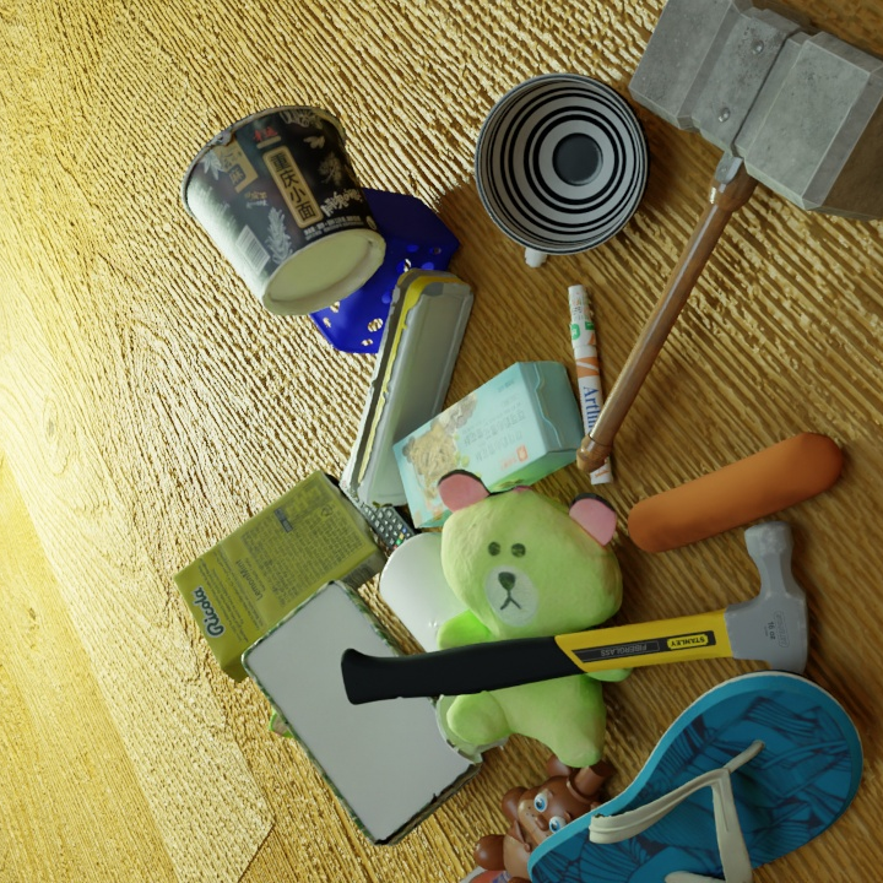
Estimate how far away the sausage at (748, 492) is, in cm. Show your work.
Endpoints: (631, 540), (842, 450)
Physical size ≈ 14.6 cm
Size in the image = √((842 - 631)² + (540 - 450)²) = 229 px
Focal length ≈ 1130 px
Depth = focal length × physical size / size in the image = 1130 × 14.6 / 229 = 72.0 cm
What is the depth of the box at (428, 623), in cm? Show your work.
Endpoints: (402, 543), (494, 748)
Physical size ≈ 18.0 cm
Size in the image = √((494 - 402)² + (748 - 543)²) = 225 px
Depth = focal length × physical size / size in the image = 1130 × 18.0 / 225 = 90.4 cm
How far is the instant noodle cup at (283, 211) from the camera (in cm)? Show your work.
Endpoints: (245, 117), (318, 310)
Physical size ≈ 15.9 cm
Size in the image = √((318 - 245)² + (310 - 117)²) = 206 px
Depth = focal length × physical size / size in the image = 1130 × 15.9 / 206 = 87.2 cm
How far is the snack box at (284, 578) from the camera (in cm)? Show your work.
Endpoints: (201, 633), (362, 515)
Physical size ≈ 18.5 cm
Size in the image = √((362 - 201)² + (633 - 515)²) = 200 px
Depth = focal length × physical size / size in the image = 1130 × 18.5 / 200 = 104.5 cm
